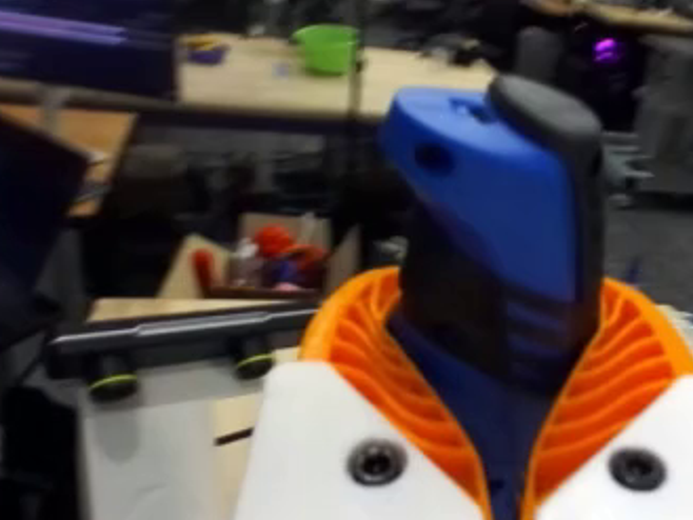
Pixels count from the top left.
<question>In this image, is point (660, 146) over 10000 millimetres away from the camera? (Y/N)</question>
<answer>N.</answer>
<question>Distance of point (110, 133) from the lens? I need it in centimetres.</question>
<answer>Around 188.0 centimetres.</answer>
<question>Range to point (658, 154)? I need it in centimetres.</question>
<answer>Around 436.1 centimetres.</answer>
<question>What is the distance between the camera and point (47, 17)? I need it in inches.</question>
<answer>Around 56.4 inches.</answer>
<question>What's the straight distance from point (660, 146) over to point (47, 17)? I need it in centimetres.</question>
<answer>Around 375.2 centimetres.</answer>
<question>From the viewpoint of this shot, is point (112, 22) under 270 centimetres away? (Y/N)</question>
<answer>Y.</answer>
